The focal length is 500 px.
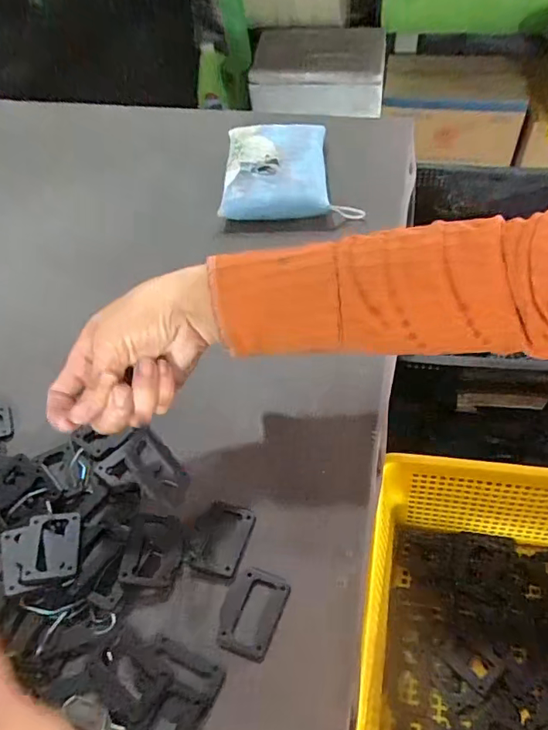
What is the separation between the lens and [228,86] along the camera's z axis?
1.695 meters

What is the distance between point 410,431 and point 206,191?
0.402 meters

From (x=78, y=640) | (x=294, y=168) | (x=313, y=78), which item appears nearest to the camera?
(x=78, y=640)

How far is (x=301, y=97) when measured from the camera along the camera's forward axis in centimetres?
171.0

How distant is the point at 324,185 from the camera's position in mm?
556

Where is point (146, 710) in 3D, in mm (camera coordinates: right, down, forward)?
(-77, 211, 295)

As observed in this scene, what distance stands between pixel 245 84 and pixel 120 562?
1652 millimetres

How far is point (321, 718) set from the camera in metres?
0.286

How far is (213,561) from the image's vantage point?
34.1 cm

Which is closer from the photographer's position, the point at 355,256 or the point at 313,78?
the point at 355,256

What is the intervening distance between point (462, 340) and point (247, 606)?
0.750 feet

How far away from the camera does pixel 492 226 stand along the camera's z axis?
304 millimetres

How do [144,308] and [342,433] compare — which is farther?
[342,433]

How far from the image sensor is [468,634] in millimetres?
406

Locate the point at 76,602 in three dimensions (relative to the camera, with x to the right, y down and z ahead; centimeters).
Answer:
(-13.1, 16.0, 33.3)

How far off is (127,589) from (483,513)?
1.019 ft

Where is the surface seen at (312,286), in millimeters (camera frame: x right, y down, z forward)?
(25, -48, 319)

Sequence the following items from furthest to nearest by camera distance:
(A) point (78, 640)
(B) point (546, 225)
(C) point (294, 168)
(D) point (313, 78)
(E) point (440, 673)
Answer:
(D) point (313, 78) → (C) point (294, 168) → (E) point (440, 673) → (A) point (78, 640) → (B) point (546, 225)

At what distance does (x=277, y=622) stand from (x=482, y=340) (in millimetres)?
229

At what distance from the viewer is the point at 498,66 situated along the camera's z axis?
5.595 feet

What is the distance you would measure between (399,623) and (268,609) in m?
0.164

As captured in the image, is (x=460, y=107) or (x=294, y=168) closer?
(x=294, y=168)

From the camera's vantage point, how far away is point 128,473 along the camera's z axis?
1.267 ft
